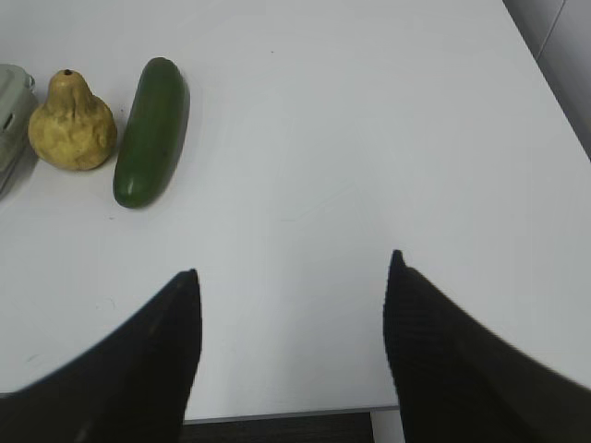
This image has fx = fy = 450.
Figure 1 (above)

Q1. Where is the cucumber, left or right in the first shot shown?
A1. Left.

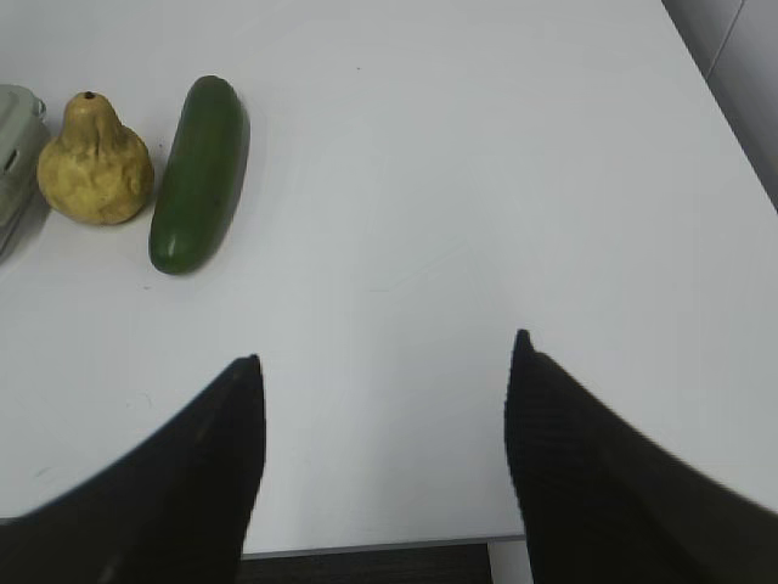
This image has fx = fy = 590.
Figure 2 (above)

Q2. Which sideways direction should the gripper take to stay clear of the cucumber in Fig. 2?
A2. Right.

